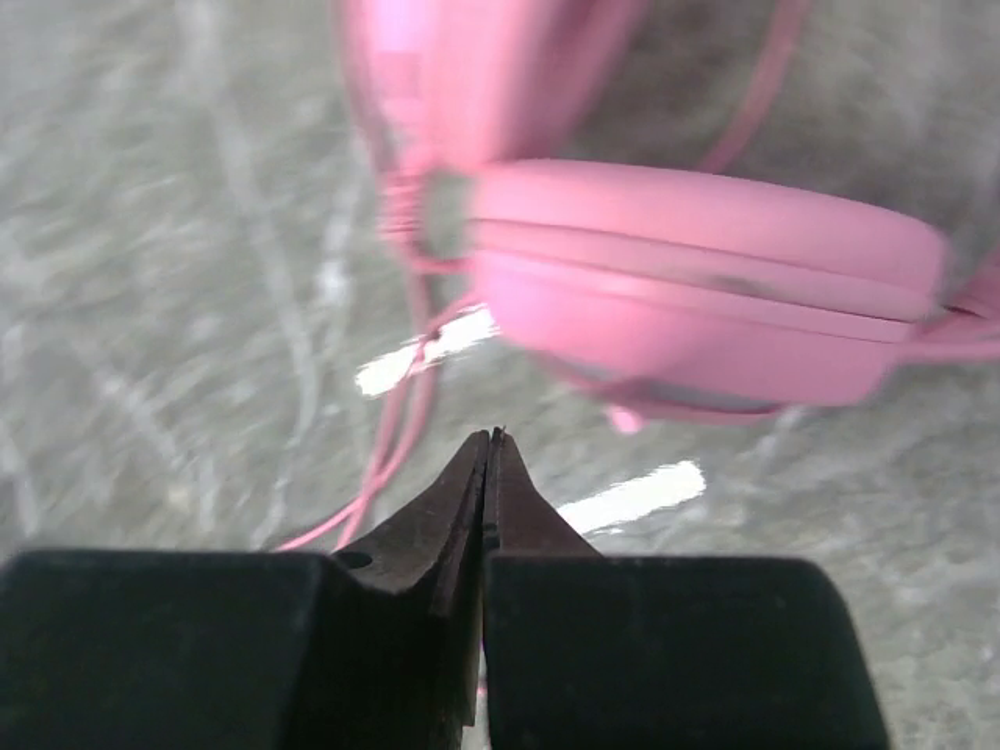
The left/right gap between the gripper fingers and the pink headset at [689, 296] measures 4.3 cm right.
